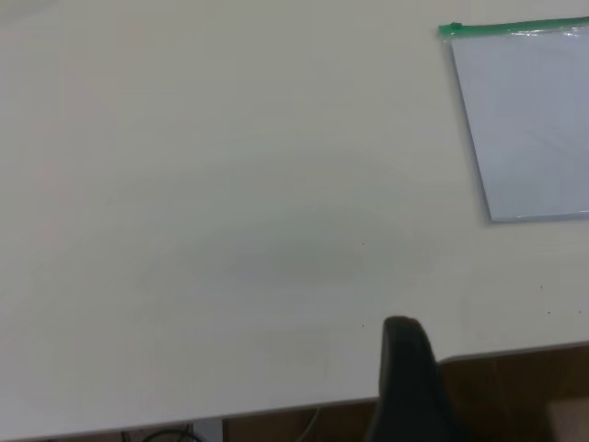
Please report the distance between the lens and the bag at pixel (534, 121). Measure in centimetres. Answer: 55.1 centimeters
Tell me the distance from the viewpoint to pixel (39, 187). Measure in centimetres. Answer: 54.0 centimeters
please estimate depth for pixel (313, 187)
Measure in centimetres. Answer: 53.1 centimeters
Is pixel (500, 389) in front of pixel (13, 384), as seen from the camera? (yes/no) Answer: no
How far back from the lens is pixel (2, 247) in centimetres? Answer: 51.4 centimeters
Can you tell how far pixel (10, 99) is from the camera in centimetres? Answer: 58.5 centimeters
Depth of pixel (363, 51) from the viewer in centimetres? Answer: 59.8 centimeters
